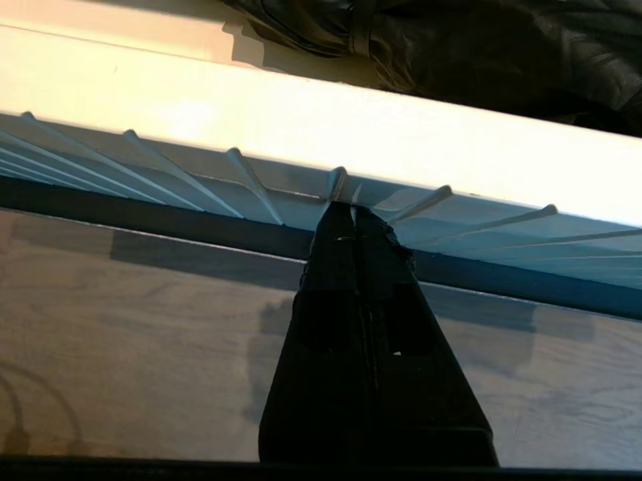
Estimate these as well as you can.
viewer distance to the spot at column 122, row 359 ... 0.50 m
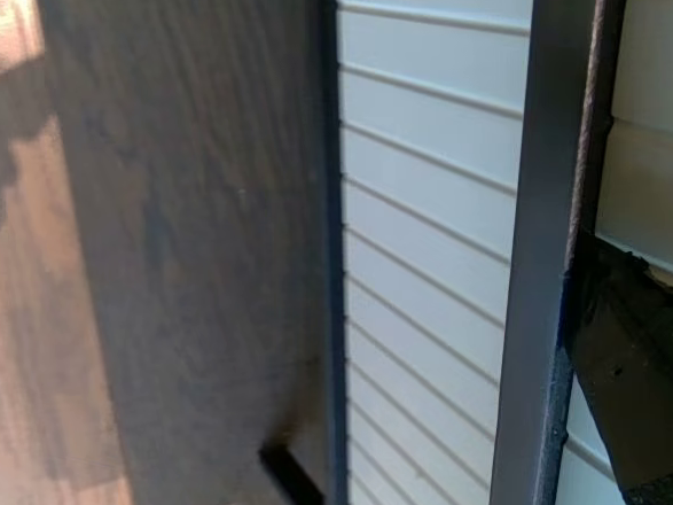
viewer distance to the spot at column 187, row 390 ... 0.44 m
